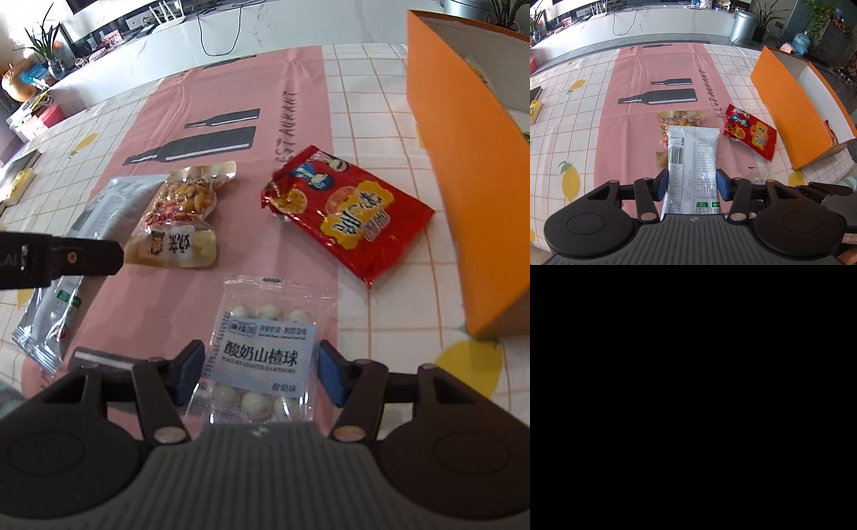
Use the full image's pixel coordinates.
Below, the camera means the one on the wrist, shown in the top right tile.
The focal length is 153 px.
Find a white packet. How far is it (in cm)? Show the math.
Pixel: (693, 161)
Edges: (668, 170), (716, 169)
Size in the image = √((716 - 668)² + (170 - 169)²) = 48 px
Actual size ≈ 4.8 cm
Distance = focal length · actual size / size in the image = 153 · 4.8 / 48 = 15.3 cm
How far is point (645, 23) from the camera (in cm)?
120.5
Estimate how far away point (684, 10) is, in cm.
118.0
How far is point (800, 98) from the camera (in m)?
0.243
